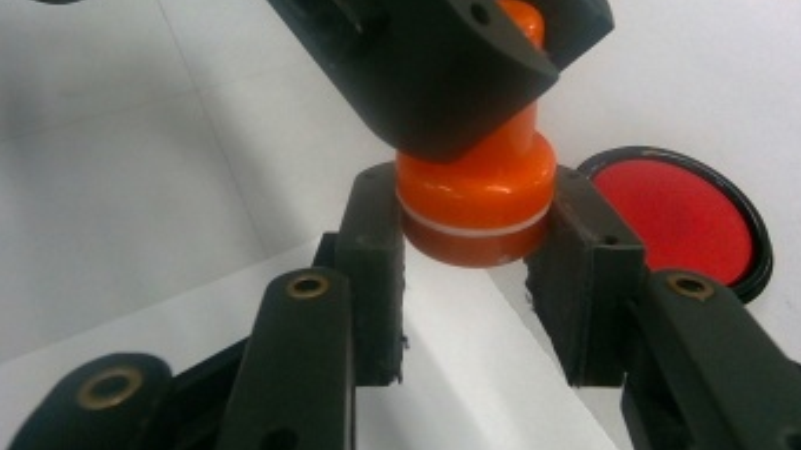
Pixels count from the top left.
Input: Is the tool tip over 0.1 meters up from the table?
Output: No.
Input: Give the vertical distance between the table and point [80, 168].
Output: 0.000 meters.
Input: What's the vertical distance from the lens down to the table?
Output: 0.146 meters.
